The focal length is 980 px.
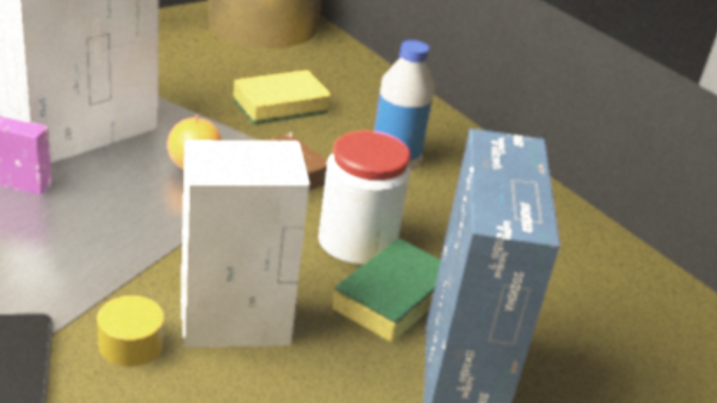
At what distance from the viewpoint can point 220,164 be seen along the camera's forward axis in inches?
31.63

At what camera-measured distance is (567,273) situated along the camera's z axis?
1.05m

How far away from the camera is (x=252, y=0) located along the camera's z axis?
1.37 meters

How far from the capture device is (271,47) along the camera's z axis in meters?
1.42

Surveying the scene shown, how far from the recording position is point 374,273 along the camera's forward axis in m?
0.95

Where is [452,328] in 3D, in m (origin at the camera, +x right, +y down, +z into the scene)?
(0.071, 0.097, 0.750)

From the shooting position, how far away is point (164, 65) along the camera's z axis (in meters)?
1.33

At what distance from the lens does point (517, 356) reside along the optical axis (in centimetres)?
76.0

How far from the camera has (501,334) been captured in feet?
2.46

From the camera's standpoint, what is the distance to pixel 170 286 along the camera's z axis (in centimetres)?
94.2
